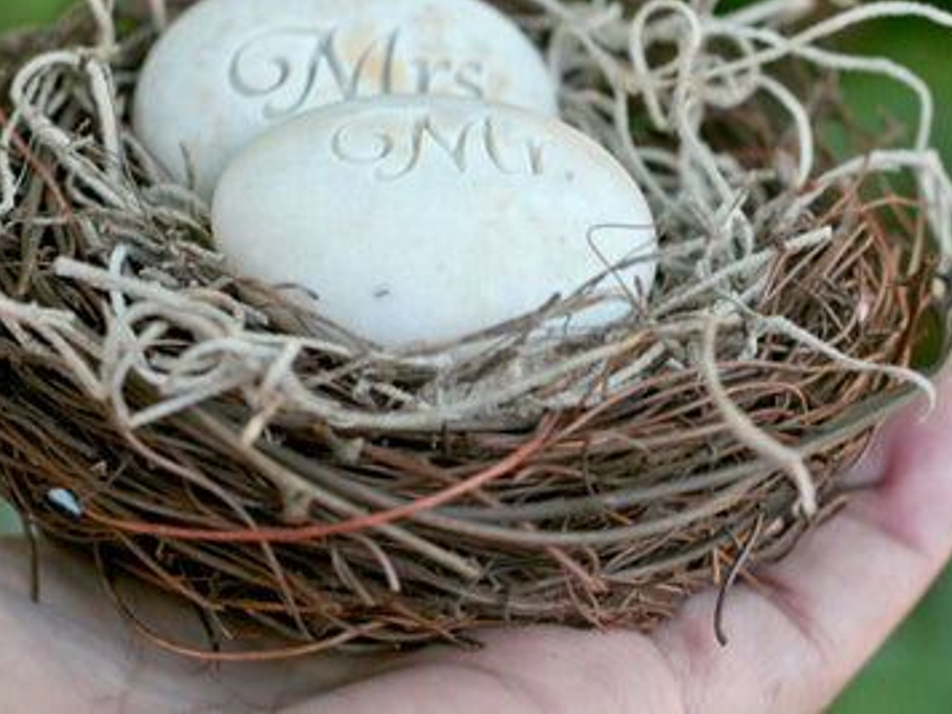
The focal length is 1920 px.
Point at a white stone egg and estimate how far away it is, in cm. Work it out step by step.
Location: (431, 220)
Endpoints: (212, 209), (651, 231)
Apparent size = √((651 − 212)² + (231 − 209)²) = 440 px
Physical size ≈ 4.7 cm
Depth = focal length × physical size ÷ apparent size = 1920 × 4.7 ÷ 440 = 20.5 cm
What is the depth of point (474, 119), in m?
0.216
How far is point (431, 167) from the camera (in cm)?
20.8
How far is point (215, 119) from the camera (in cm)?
23.0
